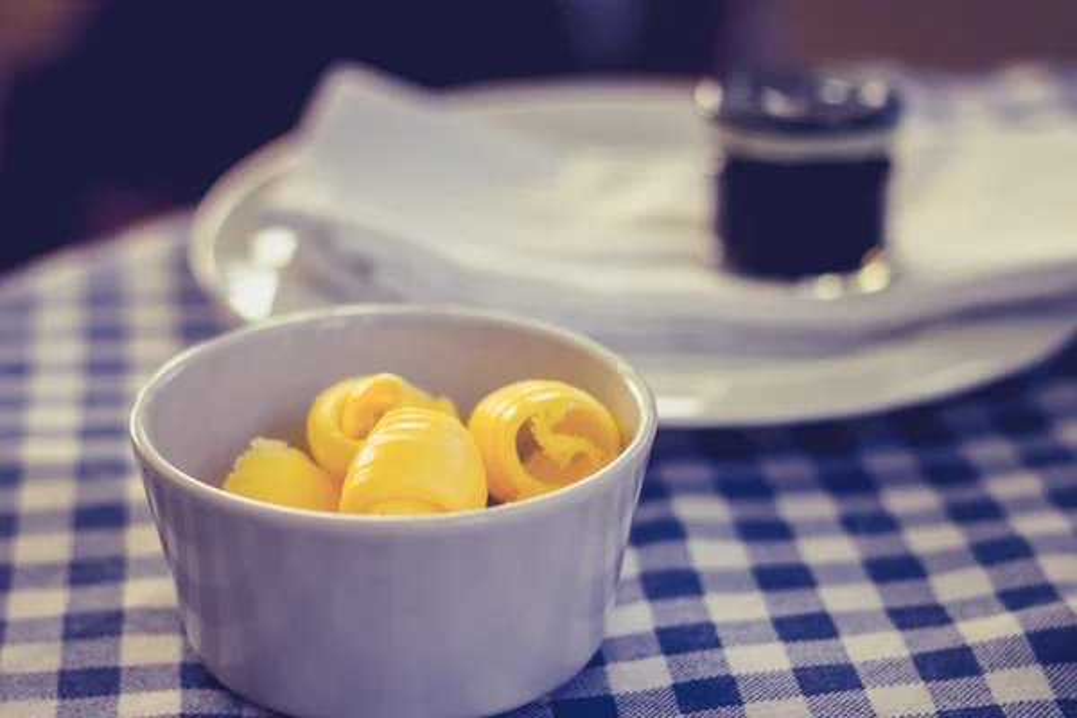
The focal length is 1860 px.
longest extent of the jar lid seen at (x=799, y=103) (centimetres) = 4.4
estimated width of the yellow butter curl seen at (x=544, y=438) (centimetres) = 2.2
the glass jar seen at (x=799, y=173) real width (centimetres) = 4.4
